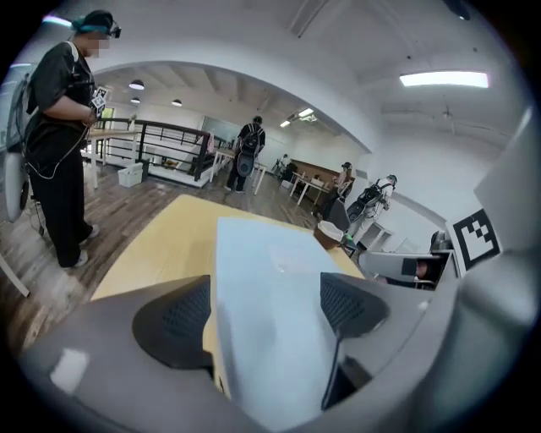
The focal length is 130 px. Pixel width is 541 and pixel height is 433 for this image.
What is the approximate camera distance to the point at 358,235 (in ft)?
7.718

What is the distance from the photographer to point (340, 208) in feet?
4.711

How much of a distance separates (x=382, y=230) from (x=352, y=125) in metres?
2.389

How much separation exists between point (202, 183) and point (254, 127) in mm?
1520

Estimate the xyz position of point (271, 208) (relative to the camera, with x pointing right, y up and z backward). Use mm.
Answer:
(59, 162, -2914)

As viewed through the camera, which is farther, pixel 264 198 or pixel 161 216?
pixel 264 198

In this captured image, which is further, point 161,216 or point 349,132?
point 349,132

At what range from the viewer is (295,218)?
295.5 centimetres

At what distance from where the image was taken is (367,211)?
2.208 m

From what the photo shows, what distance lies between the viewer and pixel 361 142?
2460mm

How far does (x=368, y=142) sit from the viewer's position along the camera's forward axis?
2484 mm

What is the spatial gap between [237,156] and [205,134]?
734 millimetres

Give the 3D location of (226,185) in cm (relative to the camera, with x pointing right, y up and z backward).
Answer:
(-100.3, 69.7, -284.7)

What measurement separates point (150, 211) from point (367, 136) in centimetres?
449.1

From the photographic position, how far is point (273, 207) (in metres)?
2.991

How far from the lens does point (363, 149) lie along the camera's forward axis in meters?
2.742

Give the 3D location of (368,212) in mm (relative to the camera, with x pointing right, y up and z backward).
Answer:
(1988, 56, -2191)

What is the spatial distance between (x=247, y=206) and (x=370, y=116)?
3.713 meters

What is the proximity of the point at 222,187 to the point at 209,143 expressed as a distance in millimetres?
1041

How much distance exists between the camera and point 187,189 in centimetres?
206.1
